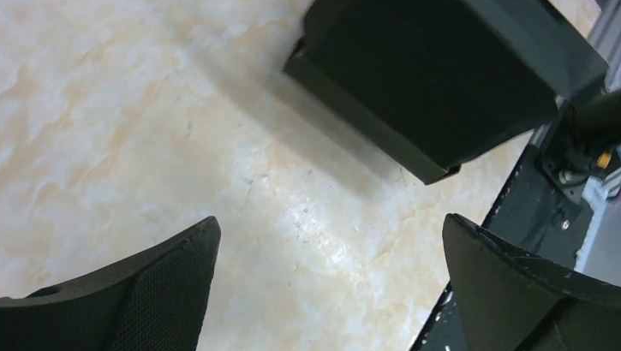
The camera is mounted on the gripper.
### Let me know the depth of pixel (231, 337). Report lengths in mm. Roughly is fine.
232 millimetres

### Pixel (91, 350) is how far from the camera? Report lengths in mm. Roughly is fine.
71 millimetres

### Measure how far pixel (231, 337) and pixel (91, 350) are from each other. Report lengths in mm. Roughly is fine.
175 millimetres

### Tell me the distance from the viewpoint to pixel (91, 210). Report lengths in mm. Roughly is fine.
218 millimetres

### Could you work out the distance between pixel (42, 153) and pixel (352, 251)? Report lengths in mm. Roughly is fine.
205 millimetres

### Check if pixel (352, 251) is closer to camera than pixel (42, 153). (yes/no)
No

